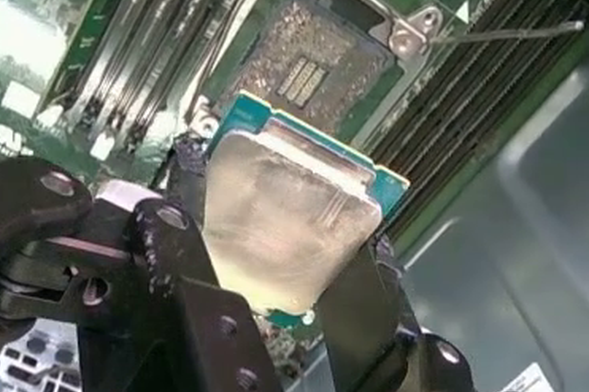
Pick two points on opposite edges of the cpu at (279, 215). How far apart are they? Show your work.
Actual size ≈ 4.0 cm
Endpoints: (204, 172), (350, 256)
Size in the image = √((350 − 204)² + (256 − 172)²) = 168 px
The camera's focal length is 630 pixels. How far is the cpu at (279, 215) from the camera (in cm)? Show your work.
Distance from the camera = focal length × actual size / size in the image = 630 × 4.0 / 168 = 15.0 cm
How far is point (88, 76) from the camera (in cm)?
25.2
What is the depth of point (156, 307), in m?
0.094
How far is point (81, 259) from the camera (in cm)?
10.1
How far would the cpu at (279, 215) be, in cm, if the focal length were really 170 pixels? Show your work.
Distance from the camera = focal length × actual size / size in the image = 170 × 4.0 / 168 = 4.0 cm
